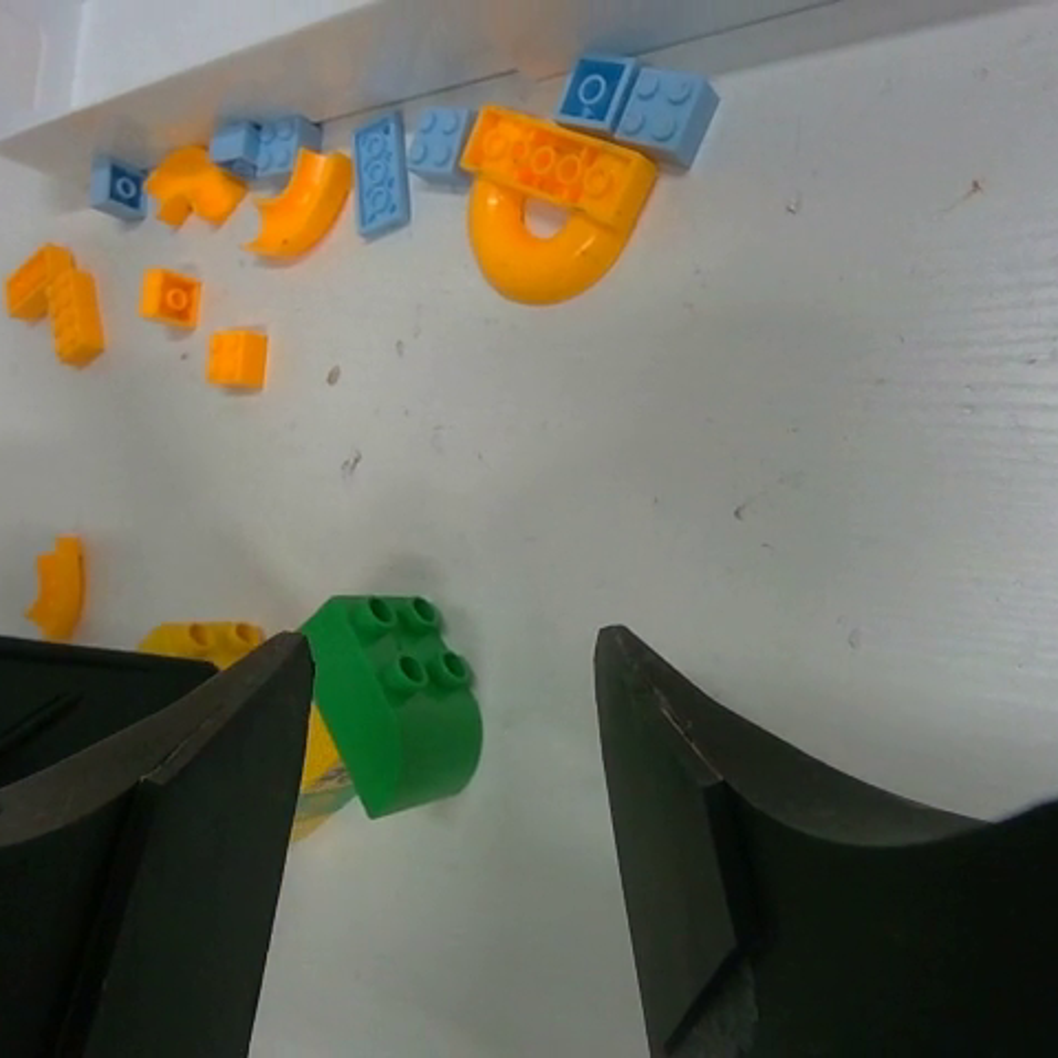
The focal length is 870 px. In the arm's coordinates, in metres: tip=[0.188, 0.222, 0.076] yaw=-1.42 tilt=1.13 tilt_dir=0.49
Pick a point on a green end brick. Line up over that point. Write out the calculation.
Green end brick: at (397, 702)
Going straight down, the gripper lands at: (607, 649)
Offset right in the picture ≈ -0.037 m
Offset up in the picture ≈ -0.012 m
Picture right, in the arm's axes = (cos(yaw), sin(yaw)) = (cos(-1.42), sin(-1.42)) = (0.150, -0.989)
Picture up, in the arm's axes = (-sin(yaw), cos(yaw)) = (0.989, 0.150)
Move = offset right × picture right + offset up × picture up = -0.037 × (0.150, -0.989) + (-0.012) × (0.989, 0.150) = (-0.017, 0.035) m
Target = tip + move = (0.188, 0.222) + (-0.017, 0.035) = (0.171, 0.257) m
Length of the move = √((-0.017)² + 0.035²) = 0.039 m
Lined up before the move (within 0.02 m)? 0.039 ≥ 0.02, so no
